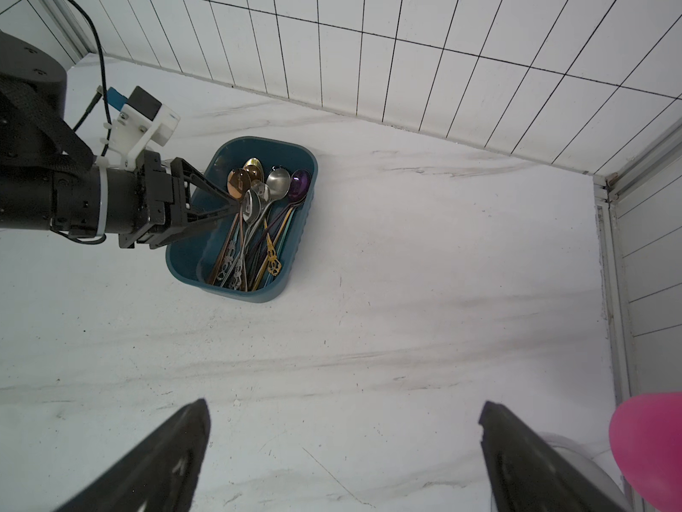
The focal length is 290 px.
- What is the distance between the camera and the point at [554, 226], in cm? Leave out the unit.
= 47.7
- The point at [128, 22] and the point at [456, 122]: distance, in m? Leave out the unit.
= 0.699
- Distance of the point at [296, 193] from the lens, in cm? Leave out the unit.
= 47.0
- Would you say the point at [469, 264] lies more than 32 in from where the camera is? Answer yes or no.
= no
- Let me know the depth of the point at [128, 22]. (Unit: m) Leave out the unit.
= 0.596
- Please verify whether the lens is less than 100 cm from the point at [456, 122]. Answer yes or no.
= yes
